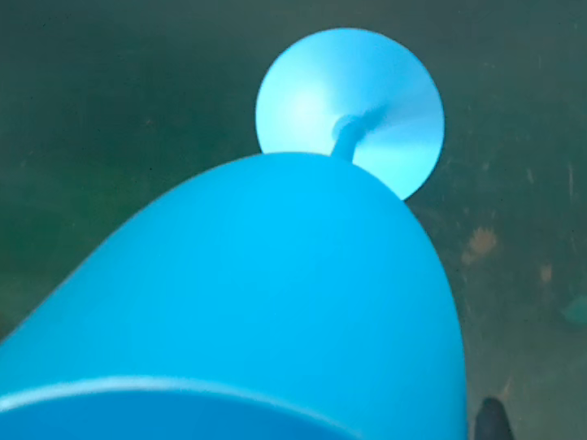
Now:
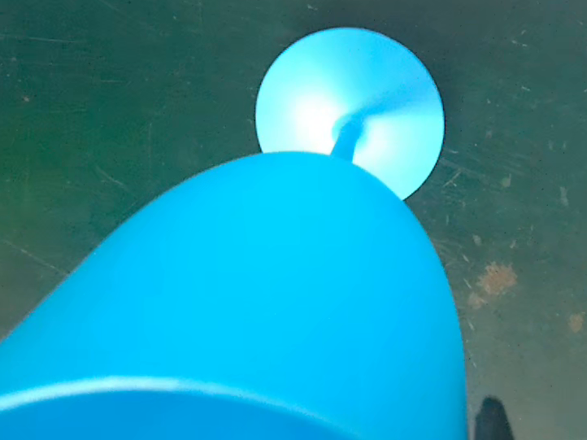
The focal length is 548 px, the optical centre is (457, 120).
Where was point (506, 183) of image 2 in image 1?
[486, 167]
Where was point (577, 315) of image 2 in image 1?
[547, 268]
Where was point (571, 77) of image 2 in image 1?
[528, 87]
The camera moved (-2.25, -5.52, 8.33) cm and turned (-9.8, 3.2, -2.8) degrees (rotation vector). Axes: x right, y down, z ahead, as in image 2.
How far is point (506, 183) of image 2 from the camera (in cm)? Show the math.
Same point in image 1: (486, 167)
Lens distortion: small
With the camera's turn undone = (486, 167) rotated by (9.8, -3.2, 2.8) degrees = (455, 74)
Shift in y = 74 - 183 = -109 px
Pixels from centre = 74 - 120 = -46 px
Depth = (focal length × move down - pixels from centre × move ahead) / shift = (548 × (-5.52) - (-46) × 8.33) / (-109) = (-3024.96 - (-383.18)) / (-109) = -2641.78 / (-109) = 24.2 cm
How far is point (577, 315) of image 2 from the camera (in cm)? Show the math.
Same point in image 1: (547, 268)
Lens distortion: small, but non-square pixels can throw off triangulation
Estimated depth ≈ 24.5 cm
